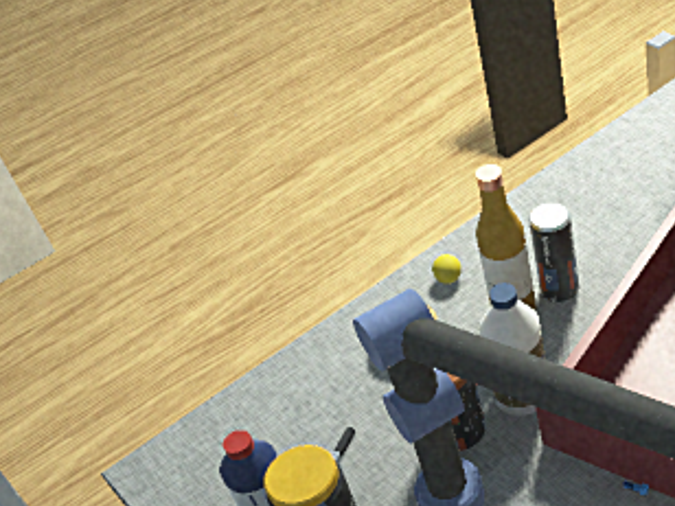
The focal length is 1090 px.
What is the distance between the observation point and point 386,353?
3.370 feet

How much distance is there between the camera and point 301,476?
3.684 ft

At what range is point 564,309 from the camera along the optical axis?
4.572 ft

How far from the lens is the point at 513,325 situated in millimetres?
1201

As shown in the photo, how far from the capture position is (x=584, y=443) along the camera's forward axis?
1.191 m

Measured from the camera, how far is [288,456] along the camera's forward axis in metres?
1.146

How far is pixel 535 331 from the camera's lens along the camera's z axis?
1.213 m
